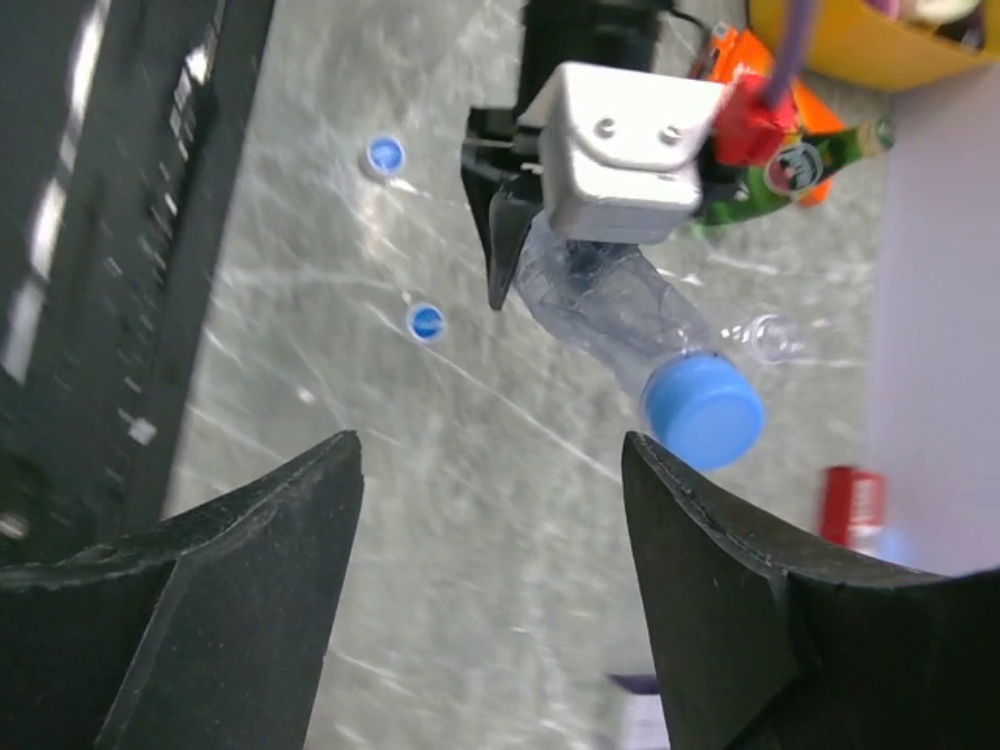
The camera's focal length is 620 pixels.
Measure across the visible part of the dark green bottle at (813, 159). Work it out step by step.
Actual size ≈ 18.7 cm
Opposite edges: (699, 222), (887, 120)
Apparent size = √((887 − 699)² + (222 − 120)²) = 214 px
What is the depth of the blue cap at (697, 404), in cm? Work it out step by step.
Actual size ≈ 3.3 cm
Opposite edges: (661, 368), (745, 452)
Apparent size = √((745 − 661)² + (452 − 368)²) = 119 px
Depth = focal length × actual size / apparent size = 620 × 3.3 / 119 = 17.2 cm
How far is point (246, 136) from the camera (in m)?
0.430
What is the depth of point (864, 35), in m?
0.601
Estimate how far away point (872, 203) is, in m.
0.734
